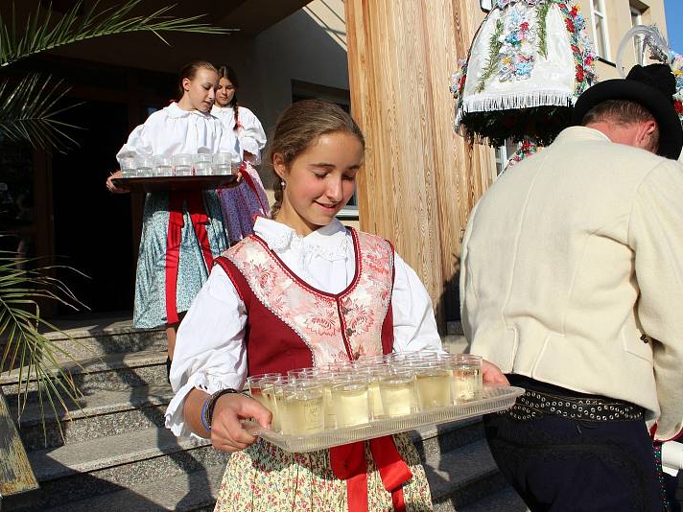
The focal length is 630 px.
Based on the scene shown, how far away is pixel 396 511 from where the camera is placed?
1.49m

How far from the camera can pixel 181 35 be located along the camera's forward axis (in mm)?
6648

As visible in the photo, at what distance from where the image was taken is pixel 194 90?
3.70m

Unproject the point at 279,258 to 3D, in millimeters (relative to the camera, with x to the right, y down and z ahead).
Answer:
(-147, 6, 1512)

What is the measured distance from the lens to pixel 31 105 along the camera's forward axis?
9.09 ft

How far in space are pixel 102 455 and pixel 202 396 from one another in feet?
6.05

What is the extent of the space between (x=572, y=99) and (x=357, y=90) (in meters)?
2.29

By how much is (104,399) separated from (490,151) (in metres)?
3.64

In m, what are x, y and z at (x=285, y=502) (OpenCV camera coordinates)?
(-0.12, 0.55, 1.41)

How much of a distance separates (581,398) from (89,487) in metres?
2.16

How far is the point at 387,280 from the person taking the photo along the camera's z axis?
5.24 feet

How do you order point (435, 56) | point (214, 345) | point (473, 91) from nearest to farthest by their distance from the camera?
1. point (214, 345)
2. point (473, 91)
3. point (435, 56)

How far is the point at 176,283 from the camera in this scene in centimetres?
355

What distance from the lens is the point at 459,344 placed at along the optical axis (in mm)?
4766

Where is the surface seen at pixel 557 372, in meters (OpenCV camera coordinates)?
(0.56, 0.30, 1.63)

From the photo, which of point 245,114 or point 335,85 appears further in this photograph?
point 335,85

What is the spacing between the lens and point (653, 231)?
1.53 meters

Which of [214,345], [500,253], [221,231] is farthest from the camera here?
[221,231]

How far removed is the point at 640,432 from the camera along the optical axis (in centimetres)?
165

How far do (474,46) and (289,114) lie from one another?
1924 mm

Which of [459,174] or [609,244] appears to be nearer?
[609,244]

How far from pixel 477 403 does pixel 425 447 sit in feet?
8.05

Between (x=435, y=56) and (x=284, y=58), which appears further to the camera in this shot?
(x=284, y=58)
